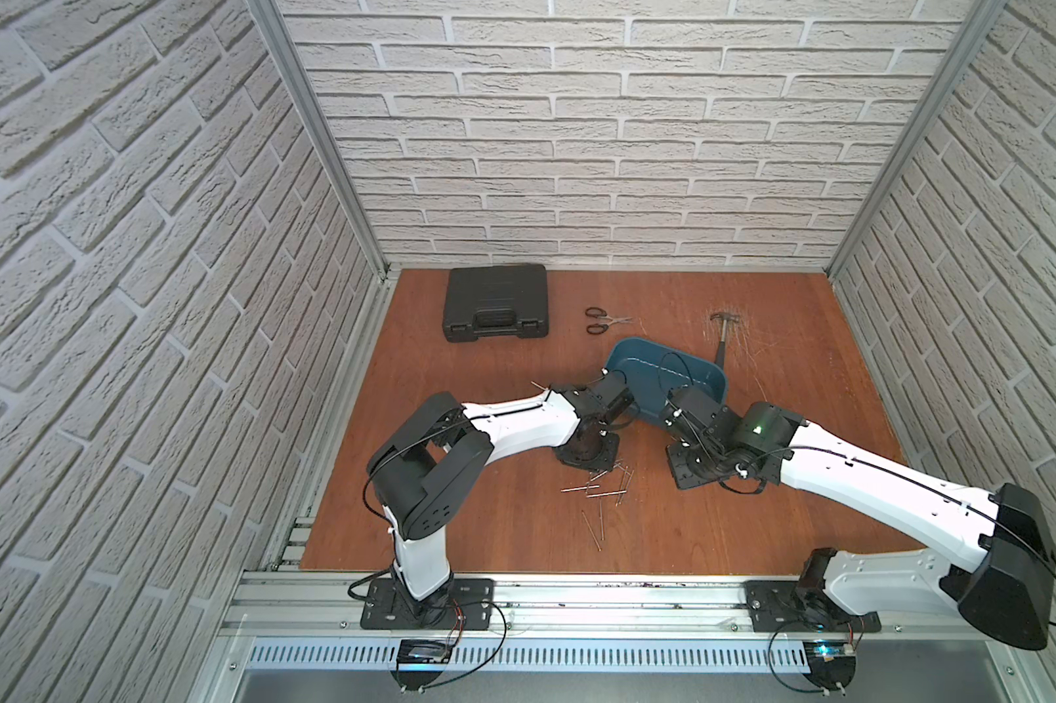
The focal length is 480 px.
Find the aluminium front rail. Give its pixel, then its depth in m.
(556, 610), 0.764 m
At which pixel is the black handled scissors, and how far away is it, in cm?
(595, 328), 111.1 cm
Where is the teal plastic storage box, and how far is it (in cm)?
(651, 372), 104.1 cm
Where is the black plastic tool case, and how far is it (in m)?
(482, 300), 1.105 m
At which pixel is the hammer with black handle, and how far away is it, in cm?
(726, 319), 112.2 cm
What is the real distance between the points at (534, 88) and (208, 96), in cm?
51.4
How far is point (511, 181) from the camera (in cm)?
107.7
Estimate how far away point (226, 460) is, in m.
0.734
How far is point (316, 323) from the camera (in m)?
0.981
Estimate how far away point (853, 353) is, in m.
1.085
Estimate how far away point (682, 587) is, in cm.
78.6
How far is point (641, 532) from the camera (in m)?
0.831
